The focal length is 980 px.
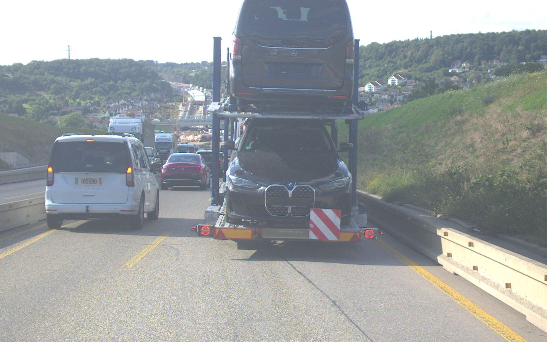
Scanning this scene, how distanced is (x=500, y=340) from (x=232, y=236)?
6.07 metres

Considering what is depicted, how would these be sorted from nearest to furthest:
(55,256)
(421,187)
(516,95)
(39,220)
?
(55,256)
(39,220)
(421,187)
(516,95)

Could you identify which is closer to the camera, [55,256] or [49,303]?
[49,303]

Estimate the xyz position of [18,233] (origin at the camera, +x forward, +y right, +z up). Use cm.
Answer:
(1765, -457, -119)

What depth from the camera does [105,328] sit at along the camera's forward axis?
840cm

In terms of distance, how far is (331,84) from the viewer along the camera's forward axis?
13.9 meters

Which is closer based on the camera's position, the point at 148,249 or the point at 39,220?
the point at 148,249

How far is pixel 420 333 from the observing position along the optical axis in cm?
825

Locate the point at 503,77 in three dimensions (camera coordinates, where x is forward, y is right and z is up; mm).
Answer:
(61570, 14650, 5660)

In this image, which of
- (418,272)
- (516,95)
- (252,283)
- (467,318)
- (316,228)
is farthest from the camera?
(516,95)

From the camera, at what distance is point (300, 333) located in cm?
818

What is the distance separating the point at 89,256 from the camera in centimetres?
1397

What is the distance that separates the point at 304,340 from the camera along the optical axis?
25.8ft

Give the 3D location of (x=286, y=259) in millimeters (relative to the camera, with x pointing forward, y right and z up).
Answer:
(13833, 205, -1289)

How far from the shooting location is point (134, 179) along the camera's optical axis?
58.5ft

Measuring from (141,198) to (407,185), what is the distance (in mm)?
16508

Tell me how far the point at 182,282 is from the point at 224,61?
20.9 ft

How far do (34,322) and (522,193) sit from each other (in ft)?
41.8

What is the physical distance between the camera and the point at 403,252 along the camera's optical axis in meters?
14.8

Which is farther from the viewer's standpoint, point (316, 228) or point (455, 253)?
point (316, 228)

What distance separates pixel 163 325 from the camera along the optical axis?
8512 mm

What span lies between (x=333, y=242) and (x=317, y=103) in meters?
2.35

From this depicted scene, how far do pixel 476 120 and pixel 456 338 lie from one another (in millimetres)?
46887
